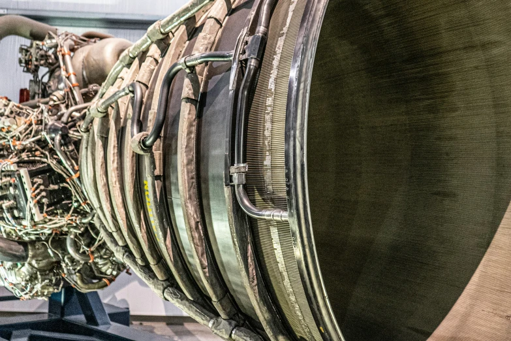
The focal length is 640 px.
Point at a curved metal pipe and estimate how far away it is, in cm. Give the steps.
Location: (169, 83)
Edges: (140, 144), (205, 52)
Apparent size = sqrt((205 - 140)**2 + (144 - 52)**2) = 113 px
Actual size ~ 65.0 cm
Distance = focal length * actual size / apparent size = 640 * 65.0 / 113 = 368.1 cm
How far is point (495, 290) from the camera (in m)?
3.783
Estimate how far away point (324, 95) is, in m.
4.423
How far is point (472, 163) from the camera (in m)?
4.004
